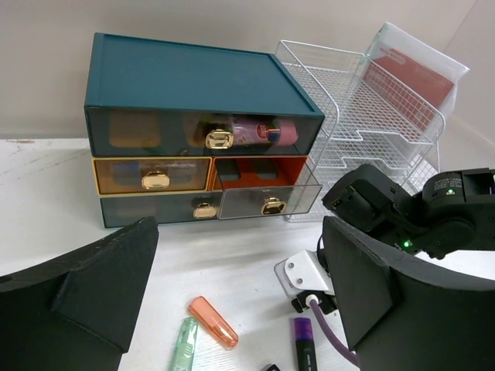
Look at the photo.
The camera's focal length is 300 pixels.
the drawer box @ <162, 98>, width 12.5 inches, roughly.
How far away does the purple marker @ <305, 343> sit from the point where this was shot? Estimated at 16.6 inches.
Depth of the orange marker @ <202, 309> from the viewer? Depth: 16.7 inches.
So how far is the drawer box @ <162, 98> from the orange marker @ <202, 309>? About 11.5 inches, straight-line.
